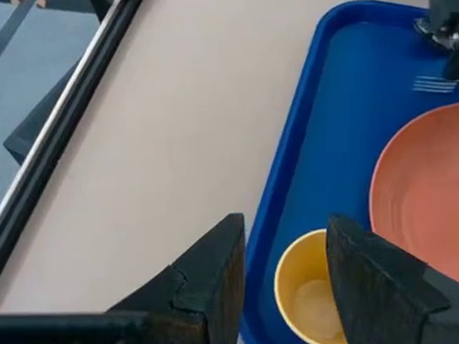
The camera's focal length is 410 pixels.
Which way should the camera turn, right or left, for the tray at (355, 99) to still be visible after whatever is at the centre of the current view has left the frame?
(A) right
(B) left
(A)
Which side edge, right or left, could the tray at (355, 99) reach only after the longer sideways trip?
(A) right
(B) left
(B)
